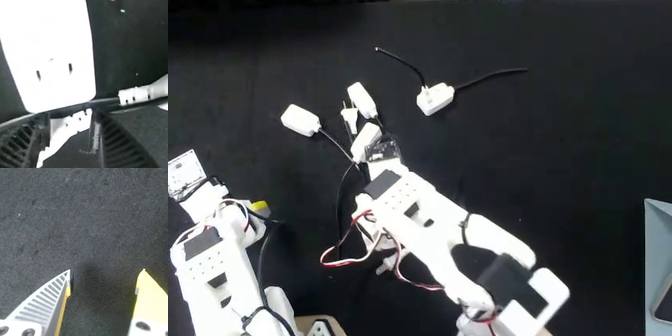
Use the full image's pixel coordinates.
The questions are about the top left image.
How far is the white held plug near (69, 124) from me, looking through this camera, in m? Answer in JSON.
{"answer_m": 0.134}
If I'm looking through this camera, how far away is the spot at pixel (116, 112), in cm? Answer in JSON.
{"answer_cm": 13.3}
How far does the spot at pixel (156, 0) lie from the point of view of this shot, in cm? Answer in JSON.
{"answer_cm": 10.3}
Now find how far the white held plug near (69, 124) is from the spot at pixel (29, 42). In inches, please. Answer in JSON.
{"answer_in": 2.3}
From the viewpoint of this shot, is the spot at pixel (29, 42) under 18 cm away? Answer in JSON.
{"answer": true}
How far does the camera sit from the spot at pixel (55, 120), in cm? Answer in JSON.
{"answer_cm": 13.2}
